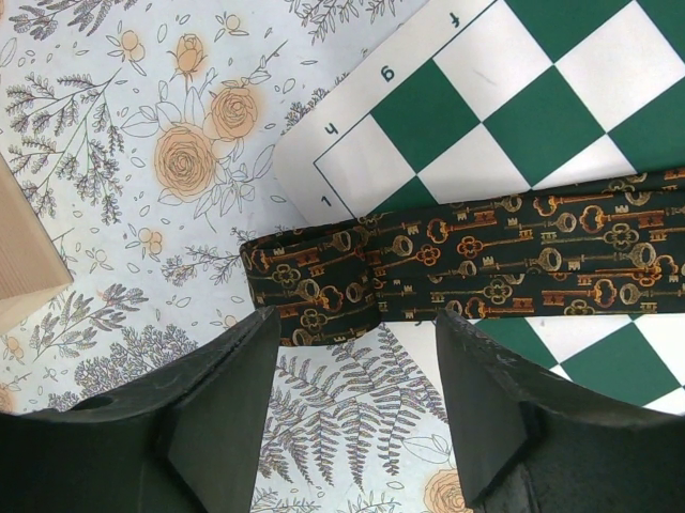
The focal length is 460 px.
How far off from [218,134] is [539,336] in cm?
19.2

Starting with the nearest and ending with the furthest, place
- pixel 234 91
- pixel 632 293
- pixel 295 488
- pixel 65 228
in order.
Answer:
pixel 632 293 → pixel 234 91 → pixel 295 488 → pixel 65 228

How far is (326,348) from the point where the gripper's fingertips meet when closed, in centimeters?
10.5

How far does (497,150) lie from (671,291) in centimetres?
9.4

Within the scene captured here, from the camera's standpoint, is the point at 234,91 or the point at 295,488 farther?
the point at 295,488

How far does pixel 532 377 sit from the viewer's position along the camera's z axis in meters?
0.09

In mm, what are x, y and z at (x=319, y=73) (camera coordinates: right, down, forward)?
(-11, -90, 226)

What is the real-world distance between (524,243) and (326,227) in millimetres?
93

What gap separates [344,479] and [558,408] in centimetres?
22.0

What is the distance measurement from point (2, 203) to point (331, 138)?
0.679 feet

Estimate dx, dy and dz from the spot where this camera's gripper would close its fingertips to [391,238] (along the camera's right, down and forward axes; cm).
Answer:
(1.9, -2.8, 6.6)

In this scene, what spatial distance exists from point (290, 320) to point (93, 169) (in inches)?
6.55

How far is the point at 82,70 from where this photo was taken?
0.27 m

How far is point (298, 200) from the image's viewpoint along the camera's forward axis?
239 millimetres

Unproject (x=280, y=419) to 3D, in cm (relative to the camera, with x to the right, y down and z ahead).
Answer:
(-3.5, 9.4, 26.6)

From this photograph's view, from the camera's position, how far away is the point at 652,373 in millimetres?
199

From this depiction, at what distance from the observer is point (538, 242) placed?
0.646 feet

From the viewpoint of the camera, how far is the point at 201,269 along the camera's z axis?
10.45 inches

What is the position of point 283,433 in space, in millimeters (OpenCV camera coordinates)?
(-34, 103, 267)

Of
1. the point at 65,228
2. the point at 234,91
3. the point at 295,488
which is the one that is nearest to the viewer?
the point at 234,91

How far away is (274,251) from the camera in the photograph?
0.648 feet

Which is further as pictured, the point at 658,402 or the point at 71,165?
the point at 71,165

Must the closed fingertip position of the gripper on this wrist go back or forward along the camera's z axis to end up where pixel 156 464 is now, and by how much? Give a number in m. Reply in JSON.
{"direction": "back", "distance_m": 0.085}

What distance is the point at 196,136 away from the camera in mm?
252

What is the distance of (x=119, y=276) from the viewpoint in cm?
28.5

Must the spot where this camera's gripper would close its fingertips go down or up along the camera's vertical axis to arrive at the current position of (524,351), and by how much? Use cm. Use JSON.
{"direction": "down", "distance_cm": 2.5}

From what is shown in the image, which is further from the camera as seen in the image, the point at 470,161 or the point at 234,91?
the point at 234,91
